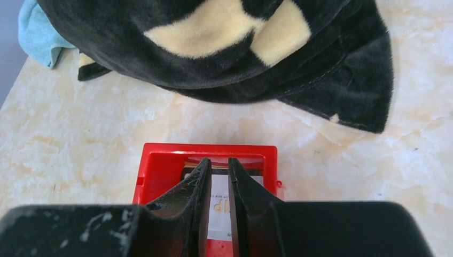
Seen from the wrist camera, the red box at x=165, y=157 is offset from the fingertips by 0.050 m to the left.
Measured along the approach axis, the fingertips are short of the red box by 0.033 m.
